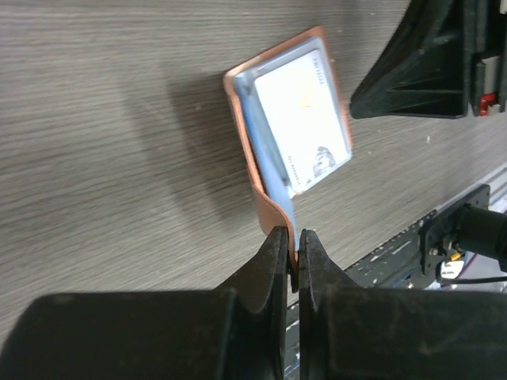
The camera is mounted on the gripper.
length the white credit card @ (295, 94) please
I need it in centimeters. A rough figure will do. Answer: It's about 9 centimeters long.
Please tell me the depth of the card holder as seen from the camera. I need it in centimeters. A rough figure will do. Answer: Depth: 22 centimeters.
